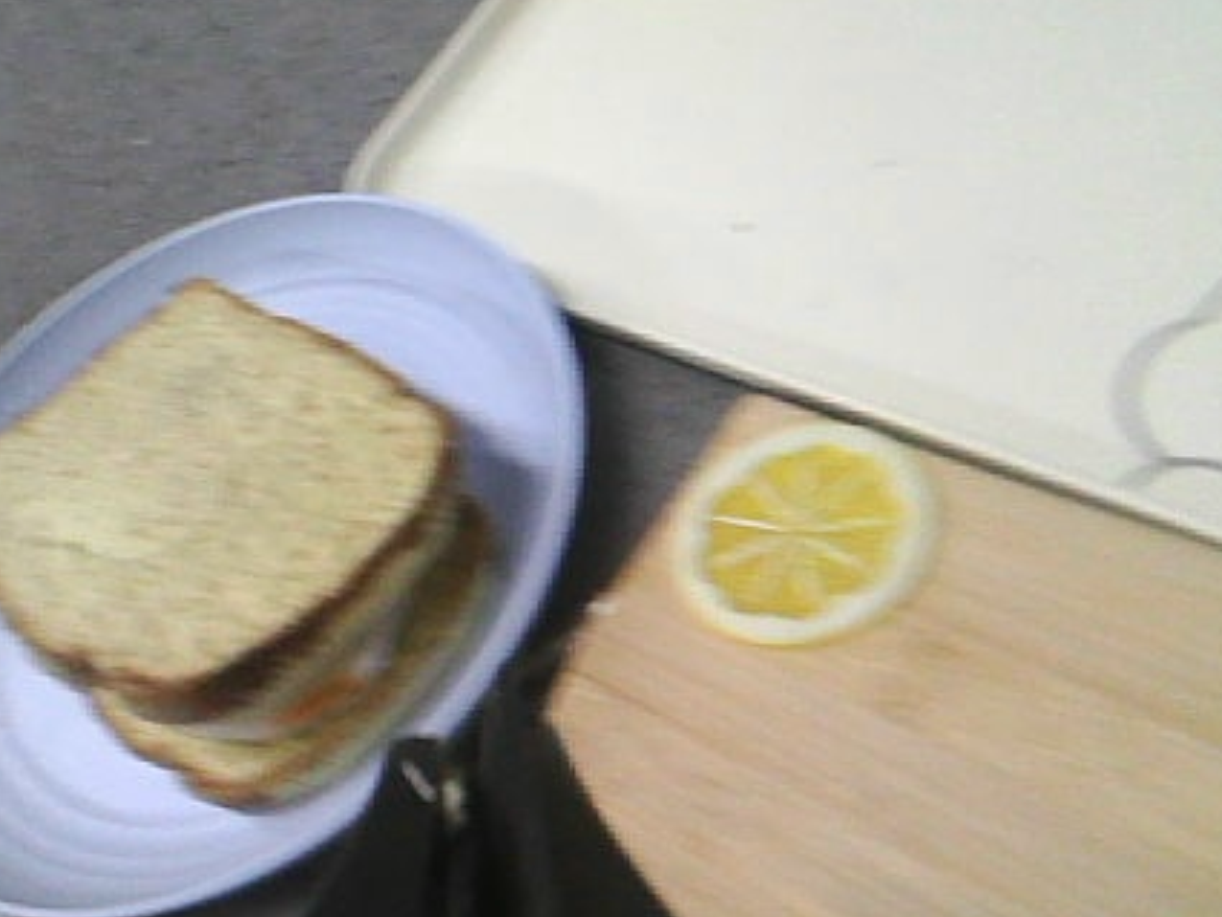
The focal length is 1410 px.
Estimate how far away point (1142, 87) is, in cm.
37.7
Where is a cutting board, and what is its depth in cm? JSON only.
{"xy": [1025, 843], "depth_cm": 27.8}
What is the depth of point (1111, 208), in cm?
36.1
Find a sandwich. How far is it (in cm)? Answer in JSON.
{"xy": [234, 536], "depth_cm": 33.4}
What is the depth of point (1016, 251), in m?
0.364
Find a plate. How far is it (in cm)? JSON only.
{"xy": [4, 789], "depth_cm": 39.8}
